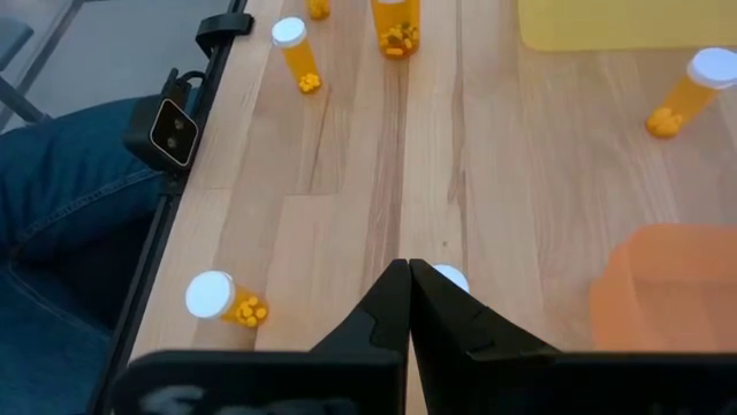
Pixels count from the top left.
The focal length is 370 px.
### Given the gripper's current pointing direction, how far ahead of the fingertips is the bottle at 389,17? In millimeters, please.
Looking down the gripper's axis, the fingertips are behind the bottle at 389,17 by 245 mm.

